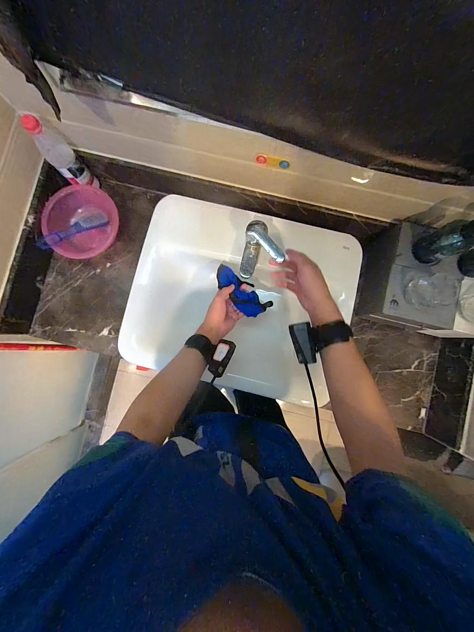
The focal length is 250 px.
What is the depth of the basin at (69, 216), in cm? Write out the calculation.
Edges: (40, 222), (119, 222)
True size: about 22.1 cm
Size in the image = 119 - 40 = 79 px
Distance = focal length * true size / size in the image = 250 * 22.1 / 79 = 69.9 cm
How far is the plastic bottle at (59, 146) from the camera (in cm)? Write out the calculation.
Edges: (21, 114), (95, 187)
True size: about 25.5 cm
Size in the image = sqrt((95 - 21)^2 + (187 - 114)^2) = 104 px
Distance = focal length * true size / size in the image = 250 * 25.5 / 104 = 61.3 cm
